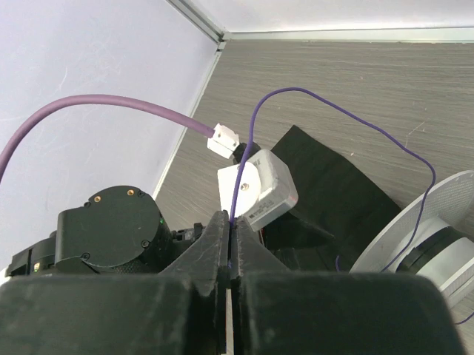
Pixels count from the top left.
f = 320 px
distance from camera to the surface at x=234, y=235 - 4 in
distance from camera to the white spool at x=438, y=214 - 13 in
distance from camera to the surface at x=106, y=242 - 8 in
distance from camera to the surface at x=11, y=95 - 26 in
